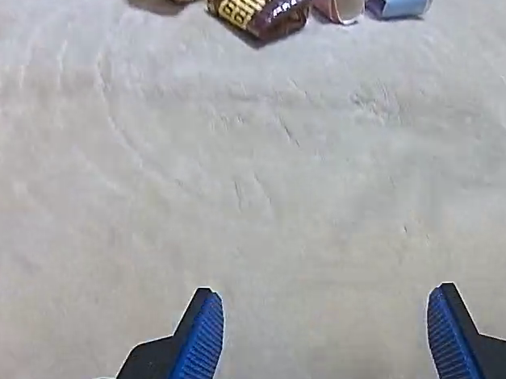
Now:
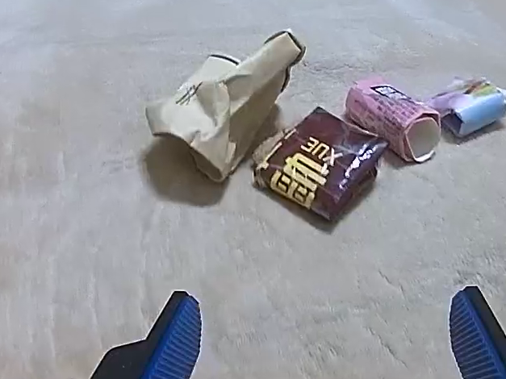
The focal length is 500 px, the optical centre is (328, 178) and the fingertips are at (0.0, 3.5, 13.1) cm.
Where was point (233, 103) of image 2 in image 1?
out of view
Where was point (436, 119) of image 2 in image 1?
out of view
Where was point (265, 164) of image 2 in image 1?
out of view
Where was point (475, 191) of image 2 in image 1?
[385, 49]
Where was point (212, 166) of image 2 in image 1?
out of view
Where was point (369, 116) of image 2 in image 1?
out of view
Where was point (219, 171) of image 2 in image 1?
out of view
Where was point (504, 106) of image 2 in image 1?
[424, 1]
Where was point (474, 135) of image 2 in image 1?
[394, 18]
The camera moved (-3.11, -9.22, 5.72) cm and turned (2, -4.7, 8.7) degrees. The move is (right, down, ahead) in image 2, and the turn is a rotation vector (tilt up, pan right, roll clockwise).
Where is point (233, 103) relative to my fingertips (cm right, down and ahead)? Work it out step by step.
In image 1: out of view, so can't triangulate
Estimated depth ≈ 24.4 cm
Right of the camera ≈ -4.7 cm
Down from the camera ≈ -3.8 cm
Offset = (right, down, depth) - fingertips = (-4.7, -3.8, 24.4) - (0.0, 3.5, 13.1) = (-4.7, -7.3, 11.3) cm
Is that point where the fingertips would close? no
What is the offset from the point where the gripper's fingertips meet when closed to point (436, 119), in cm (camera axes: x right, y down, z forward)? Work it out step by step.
In image 1: out of view, so can't triangulate
Estimated depth ≈ 28.5 cm
Right of the camera = (x - centre x) · depth / focal length = (436 - 328) · 28.5 / 500 = 6.2 cm
Down from the camera = (y - centre y) · depth / focal length = (119 - 178) · 28.5 / 500 = -3.4 cm
Offset = (right, down, depth) - fingertips = (6.2, -3.4, 28.5) - (0.0, 3.5, 13.1) = (6.2, -6.9, 15.4) cm
Is that point where the fingertips would close? no
